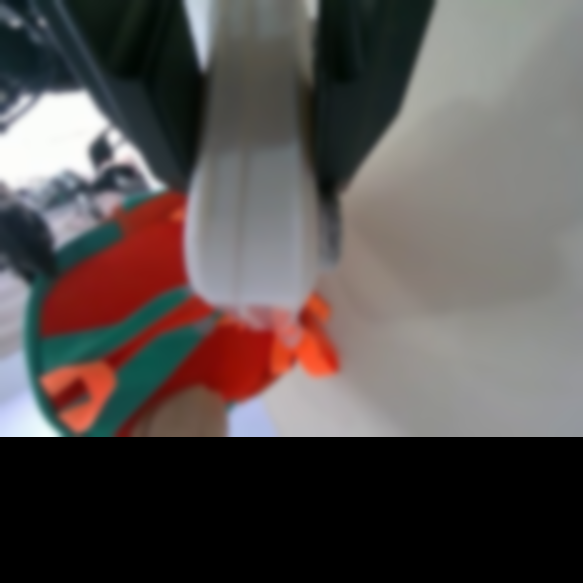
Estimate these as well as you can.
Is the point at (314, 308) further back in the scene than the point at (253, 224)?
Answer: Yes
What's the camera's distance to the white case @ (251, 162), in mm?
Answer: 68
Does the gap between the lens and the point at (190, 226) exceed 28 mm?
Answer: Yes
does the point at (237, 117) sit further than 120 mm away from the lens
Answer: No
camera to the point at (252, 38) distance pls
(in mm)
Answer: 79
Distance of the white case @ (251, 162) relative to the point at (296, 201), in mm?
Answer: 11
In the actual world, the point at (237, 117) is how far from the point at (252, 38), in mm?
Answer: 22
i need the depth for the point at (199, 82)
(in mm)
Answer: 76
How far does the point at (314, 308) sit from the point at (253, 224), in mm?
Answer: 281
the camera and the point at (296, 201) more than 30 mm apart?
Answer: Yes
